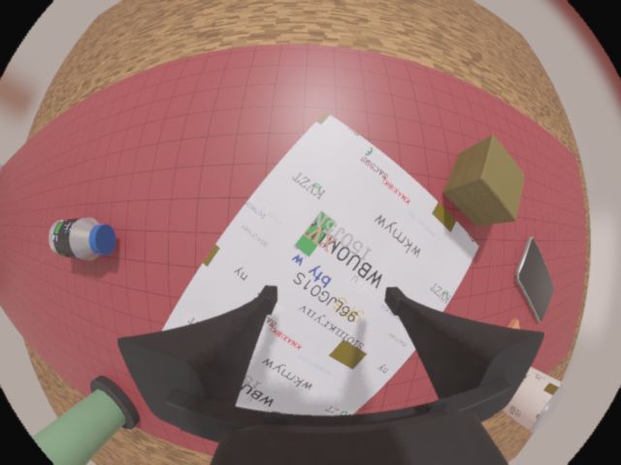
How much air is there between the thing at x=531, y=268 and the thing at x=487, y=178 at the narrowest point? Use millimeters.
103
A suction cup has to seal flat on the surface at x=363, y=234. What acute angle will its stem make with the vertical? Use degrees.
0
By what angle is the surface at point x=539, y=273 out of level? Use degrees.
0
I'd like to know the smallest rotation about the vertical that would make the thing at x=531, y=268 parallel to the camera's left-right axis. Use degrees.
39
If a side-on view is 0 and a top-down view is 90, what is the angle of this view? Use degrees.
86
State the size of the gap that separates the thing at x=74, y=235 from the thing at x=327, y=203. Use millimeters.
89
